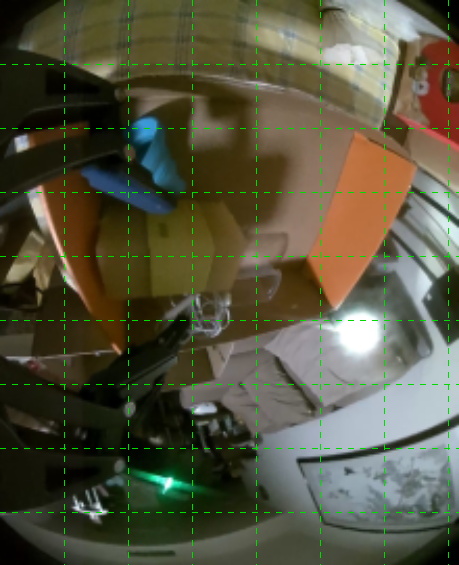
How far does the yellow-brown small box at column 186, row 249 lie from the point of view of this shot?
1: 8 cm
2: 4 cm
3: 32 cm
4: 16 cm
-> 4
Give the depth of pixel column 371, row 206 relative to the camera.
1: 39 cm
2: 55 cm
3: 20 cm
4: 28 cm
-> 3
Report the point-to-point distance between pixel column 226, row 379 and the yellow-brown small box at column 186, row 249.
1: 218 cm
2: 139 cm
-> 2
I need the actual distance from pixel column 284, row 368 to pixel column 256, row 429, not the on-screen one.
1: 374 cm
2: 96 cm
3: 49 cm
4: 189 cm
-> 2
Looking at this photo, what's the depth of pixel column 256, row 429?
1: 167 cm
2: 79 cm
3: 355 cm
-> 1
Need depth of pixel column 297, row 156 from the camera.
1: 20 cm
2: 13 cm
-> 1
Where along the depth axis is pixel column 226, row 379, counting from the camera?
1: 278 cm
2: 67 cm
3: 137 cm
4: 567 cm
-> 3
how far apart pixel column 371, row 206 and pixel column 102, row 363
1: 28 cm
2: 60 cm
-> 2
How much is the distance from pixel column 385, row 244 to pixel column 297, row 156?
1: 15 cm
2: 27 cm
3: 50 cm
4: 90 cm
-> 4
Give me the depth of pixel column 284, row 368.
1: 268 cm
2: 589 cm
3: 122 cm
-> 3
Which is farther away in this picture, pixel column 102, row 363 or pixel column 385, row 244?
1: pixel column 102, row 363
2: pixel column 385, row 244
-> 2
